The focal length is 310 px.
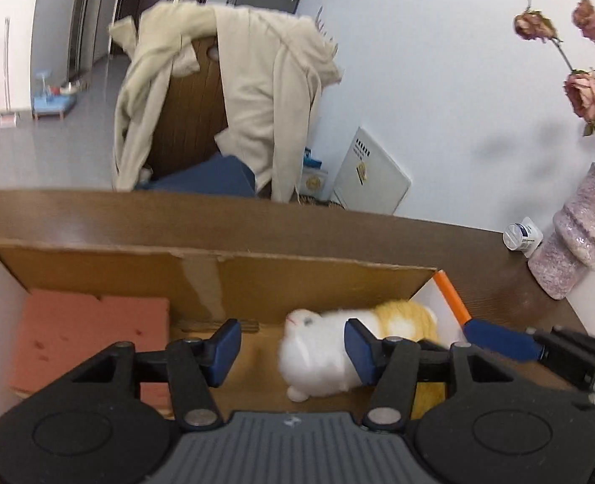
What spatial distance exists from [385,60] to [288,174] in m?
0.701

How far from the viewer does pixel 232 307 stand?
20.6cm

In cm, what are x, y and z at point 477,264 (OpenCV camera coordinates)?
(26.5, 3.1, 40.6)

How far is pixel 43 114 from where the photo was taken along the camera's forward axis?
163.8cm

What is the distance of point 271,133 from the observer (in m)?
0.744

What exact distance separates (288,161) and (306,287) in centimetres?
63.2

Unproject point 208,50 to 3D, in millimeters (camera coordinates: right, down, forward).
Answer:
(-212, -464, 634)

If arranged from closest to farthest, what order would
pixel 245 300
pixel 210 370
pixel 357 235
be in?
pixel 210 370 < pixel 245 300 < pixel 357 235

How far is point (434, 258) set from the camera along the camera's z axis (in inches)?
14.84

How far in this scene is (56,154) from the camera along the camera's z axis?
141.7cm

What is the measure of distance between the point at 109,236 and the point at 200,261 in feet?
0.427

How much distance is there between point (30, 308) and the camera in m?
0.137

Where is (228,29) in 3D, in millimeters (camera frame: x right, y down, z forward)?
(-160, -505, 606)

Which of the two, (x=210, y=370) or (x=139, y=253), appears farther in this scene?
(x=139, y=253)

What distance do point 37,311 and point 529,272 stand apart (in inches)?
25.97

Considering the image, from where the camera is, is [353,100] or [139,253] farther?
[353,100]

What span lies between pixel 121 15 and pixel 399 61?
151.68 inches

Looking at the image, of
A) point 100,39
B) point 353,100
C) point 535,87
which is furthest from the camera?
point 100,39

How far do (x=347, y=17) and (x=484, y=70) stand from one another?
1.013 m

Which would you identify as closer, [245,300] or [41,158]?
[245,300]

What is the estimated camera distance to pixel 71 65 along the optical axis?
213.6 centimetres

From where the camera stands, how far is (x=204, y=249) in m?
0.270

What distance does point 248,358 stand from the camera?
0.202 m
